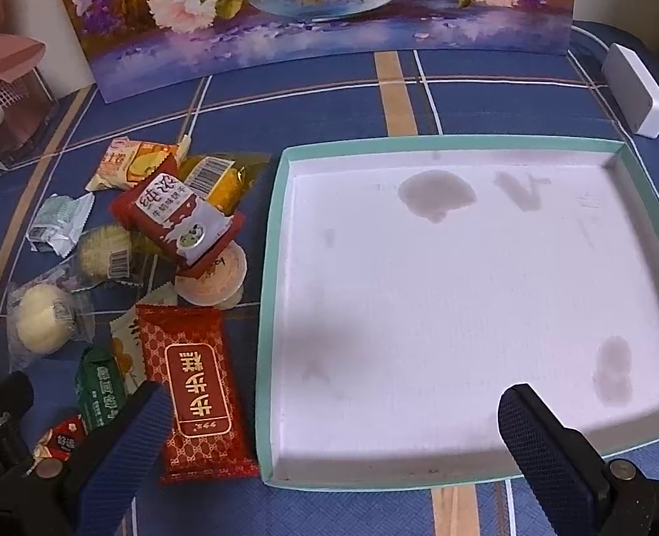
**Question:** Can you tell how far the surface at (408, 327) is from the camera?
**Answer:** Approximately 9.4 inches.

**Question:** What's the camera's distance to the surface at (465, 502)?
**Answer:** The camera is 7.3 inches from the surface at (465, 502).

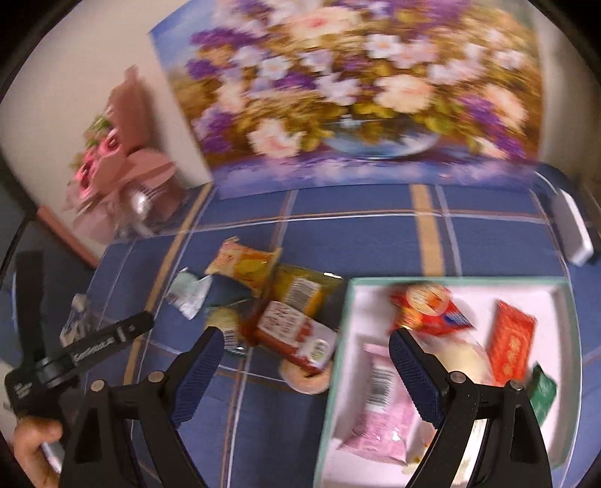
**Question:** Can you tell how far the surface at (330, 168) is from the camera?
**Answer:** Approximately 13.2 inches.

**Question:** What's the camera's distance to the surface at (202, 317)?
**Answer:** The camera is 11.7 inches from the surface at (202, 317).

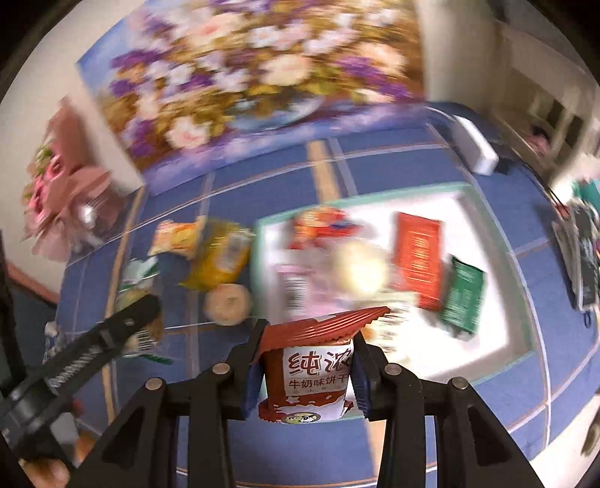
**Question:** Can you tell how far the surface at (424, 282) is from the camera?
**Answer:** Approximately 8.6 inches.

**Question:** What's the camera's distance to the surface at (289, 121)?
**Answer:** The camera is 13.4 inches from the surface at (289, 121).

